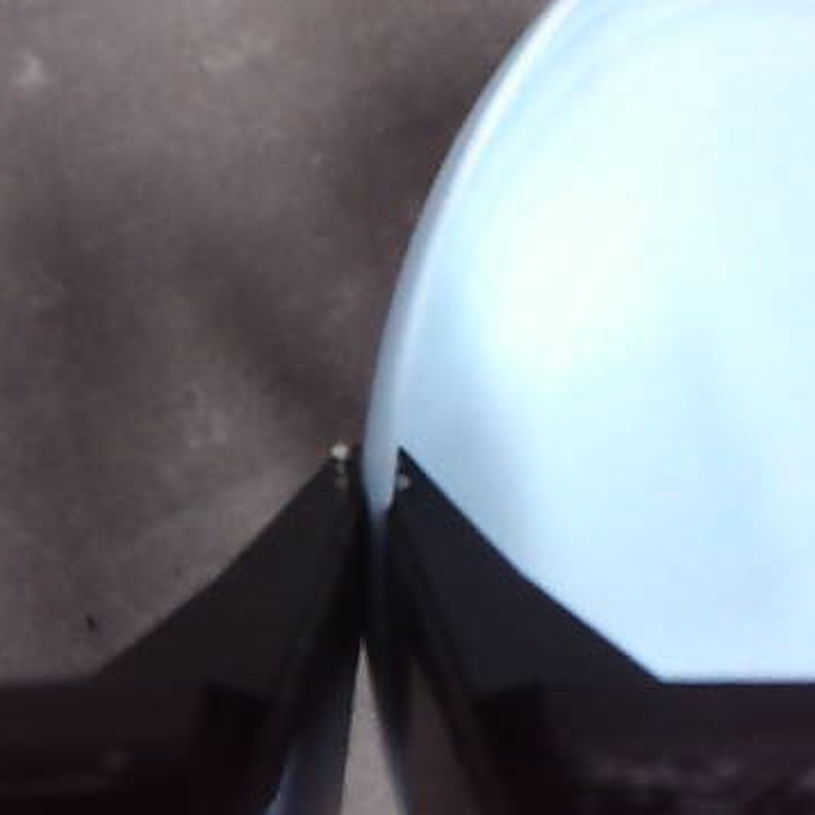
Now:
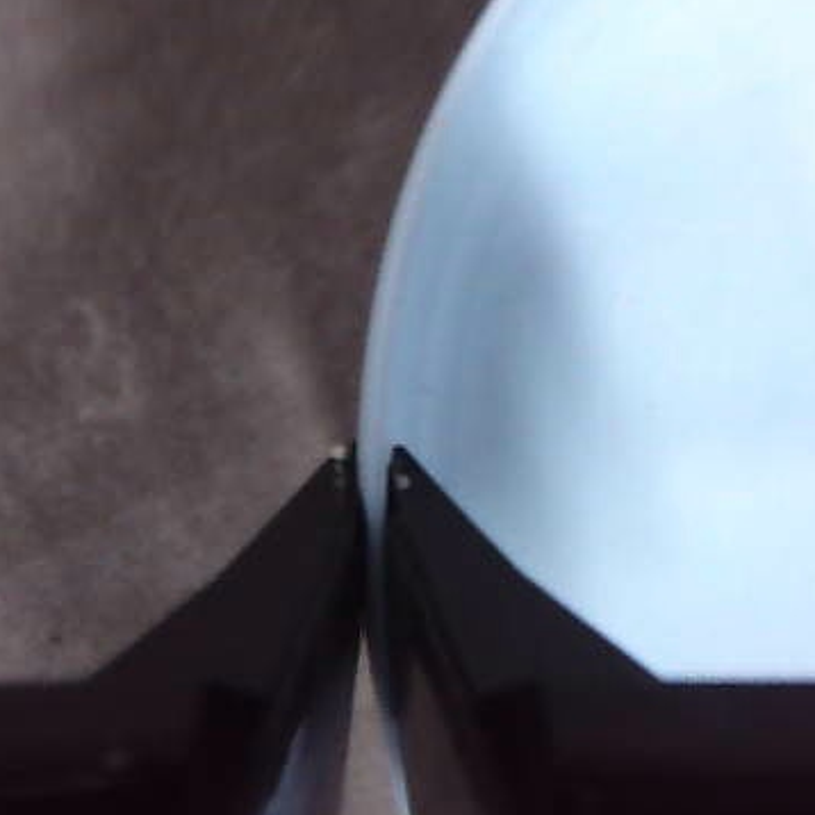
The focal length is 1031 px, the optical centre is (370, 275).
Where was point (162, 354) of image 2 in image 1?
[230, 414]
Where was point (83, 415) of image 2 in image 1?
[184, 449]
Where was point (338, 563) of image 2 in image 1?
on the gripper
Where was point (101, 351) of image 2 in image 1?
[194, 413]
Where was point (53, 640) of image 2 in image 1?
[166, 580]
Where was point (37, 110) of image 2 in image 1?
[158, 283]
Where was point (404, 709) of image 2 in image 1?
on the gripper
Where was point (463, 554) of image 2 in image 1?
on the gripper
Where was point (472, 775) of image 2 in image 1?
on the gripper
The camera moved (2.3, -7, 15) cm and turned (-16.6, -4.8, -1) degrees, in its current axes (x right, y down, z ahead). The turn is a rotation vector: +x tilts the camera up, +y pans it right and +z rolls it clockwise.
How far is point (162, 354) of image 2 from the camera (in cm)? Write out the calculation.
Match in image 1: (230, 414)
Lens distortion: small
With the camera's turn undone = (230, 414) rotated by (16.6, 4.8, 1) degrees = (318, 111)
Parallax in y = 111 - 354 = -243 px
Pixels from centre = 111 - 275 = -164 px
Depth = (focal length * move down - pixels from centre * move ahead) / parallax = (1031 * (-7) - (-164) * 15) / (-243) = (-7217 - (-2460)) / (-243) = -4757 / (-243) = 19.6 cm
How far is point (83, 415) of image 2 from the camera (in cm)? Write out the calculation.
Match in image 1: (184, 449)
Lens distortion: small
With the camera's turn undone = (184, 449) rotated by (16.6, 4.8, 1) degrees = (273, 145)
Parallax in y = 145 - 415 = -270 px
Pixels from centre = 145 - 275 = -130 px
Depth = (focal length * move down - pixels from centre * move ahead) / parallax = (1031 * (-7) - (-130) * 15) / (-270) = (-7217 - (-1950)) / (-270) = -5267 / (-270) = 19.5 cm
